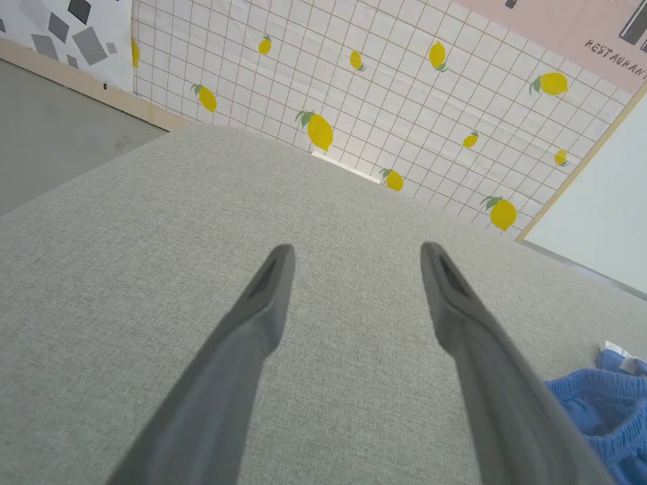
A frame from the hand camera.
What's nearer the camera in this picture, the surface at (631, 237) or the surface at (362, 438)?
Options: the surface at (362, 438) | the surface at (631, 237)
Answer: the surface at (362, 438)
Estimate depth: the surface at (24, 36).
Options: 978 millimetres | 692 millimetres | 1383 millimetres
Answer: 978 millimetres
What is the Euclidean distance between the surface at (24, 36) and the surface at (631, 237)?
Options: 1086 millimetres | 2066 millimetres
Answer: 2066 millimetres
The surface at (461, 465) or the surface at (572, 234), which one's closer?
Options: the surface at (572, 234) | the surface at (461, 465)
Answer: the surface at (461, 465)
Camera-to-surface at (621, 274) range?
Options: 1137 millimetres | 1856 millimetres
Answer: 1137 millimetres
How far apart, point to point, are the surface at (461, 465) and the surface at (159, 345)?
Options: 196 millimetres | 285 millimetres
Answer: 196 millimetres
